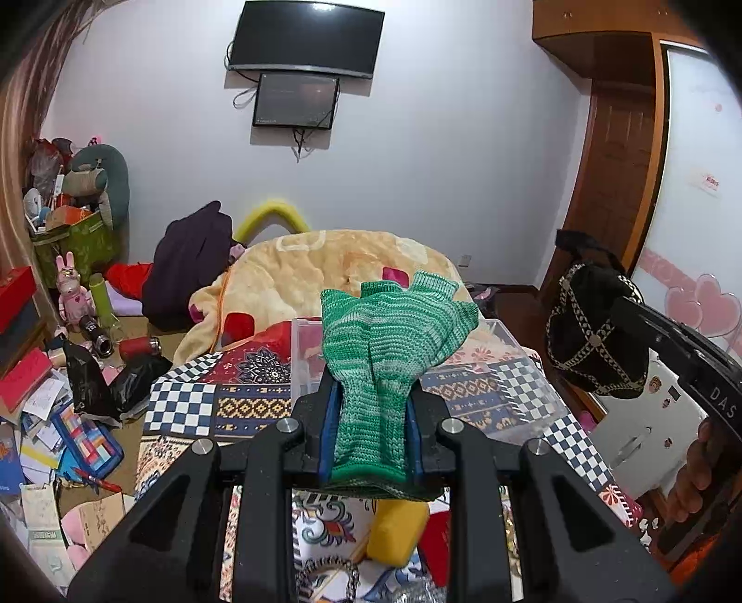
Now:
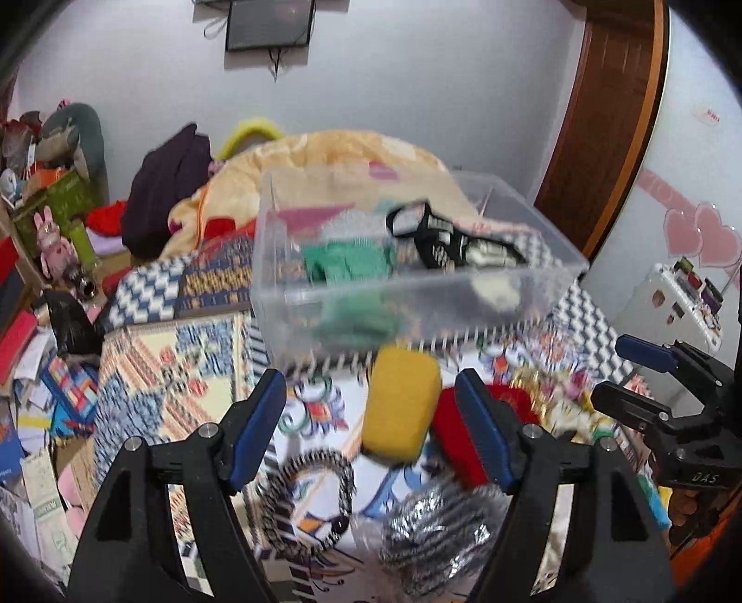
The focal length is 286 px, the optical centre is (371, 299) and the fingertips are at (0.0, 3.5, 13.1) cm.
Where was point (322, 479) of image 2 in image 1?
[335, 575]
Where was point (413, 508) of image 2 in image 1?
[399, 597]
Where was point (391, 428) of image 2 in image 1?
[387, 548]
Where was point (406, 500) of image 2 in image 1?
[395, 591]
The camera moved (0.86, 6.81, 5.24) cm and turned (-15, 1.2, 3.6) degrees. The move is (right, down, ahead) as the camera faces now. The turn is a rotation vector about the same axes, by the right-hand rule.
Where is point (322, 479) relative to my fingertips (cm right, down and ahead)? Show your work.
Same point in image 1: (335, 575)
Lens distortion: large, but it has little effect on this depth
Corrected for the turn = (335, 575) rotated by (15, -1.2, -3.6) degrees = (348, 459)
Disparity in x = 348 - 322 = 26 px
Pixels from centre = 348 - 371 = -23 px
Depth = (focal length · move right - pixels from centre · move ahead) / disparity = (286 · 0.86 - (-23) · 5.24) / 26 = (245.96 - (-120.52)) / 26 = 366.48 / 26 = 14.1 cm
Right of the camera ≈ -2.9 cm
Down from the camera ≈ 10.5 cm
Offset = (right, down, depth) - fingertips = (-2.9, 10.5, 14.1) - (0.0, 3.5, 13.1) = (-2.9, 7.0, 1.0) cm
Is that point where the fingertips would close? no
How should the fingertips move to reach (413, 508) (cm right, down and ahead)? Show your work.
Same point in image 1: (399, 597)
Lens distortion: too large to triangulate
Depth ≈ 11.2 cm
Right of the camera ≈ 2.1 cm
Down from the camera ≈ 10.3 cm
Offset = (right, down, depth) - fingertips = (2.1, 10.3, 11.2) - (0.0, 3.5, 13.1) = (2.1, 6.8, -1.9) cm
Is that point where the fingertips would close? no
